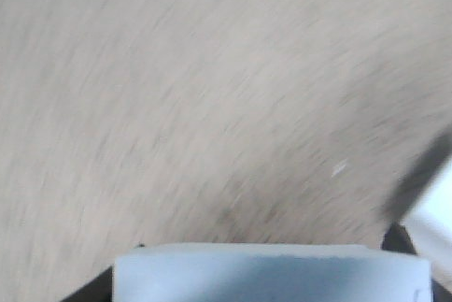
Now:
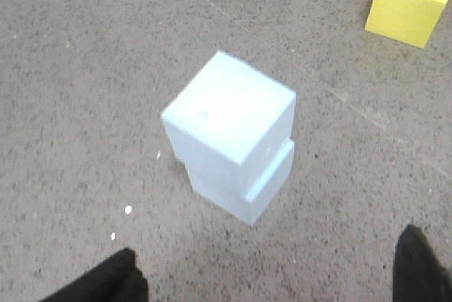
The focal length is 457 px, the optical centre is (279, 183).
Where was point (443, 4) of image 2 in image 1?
out of view
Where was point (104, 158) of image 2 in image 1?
[262, 167]
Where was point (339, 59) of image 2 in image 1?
out of view
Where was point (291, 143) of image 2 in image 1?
out of view
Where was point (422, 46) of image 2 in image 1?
out of view
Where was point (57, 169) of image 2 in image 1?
[198, 180]
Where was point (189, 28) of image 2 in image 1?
out of view
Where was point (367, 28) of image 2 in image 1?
out of view
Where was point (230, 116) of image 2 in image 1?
out of view
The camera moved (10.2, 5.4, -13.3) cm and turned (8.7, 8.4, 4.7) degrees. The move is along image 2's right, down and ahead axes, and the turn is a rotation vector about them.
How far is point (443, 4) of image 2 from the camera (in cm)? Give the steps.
Match in image 1: out of view, so can't triangulate
Depth ~ 40.1 cm
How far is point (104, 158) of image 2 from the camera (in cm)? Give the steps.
Match in image 1: (262, 167)
Lens distortion: small
Corrected for the turn = (262, 167) rotated by (-8.7, -8.4, -4.7) degrees = (195, 241)
Parallax in x = 195 - 104 = 91 px
Pixels from centre = 195 - 279 = -84 px
Depth = (focal length * move right - pixels from centre * move ahead) / parallax = (457 * 10.2 - (-84) * (-13.3)) / 91 = (4661.4 - 1117.2) / 91 = 3544.2 / 91 = 38.9 cm
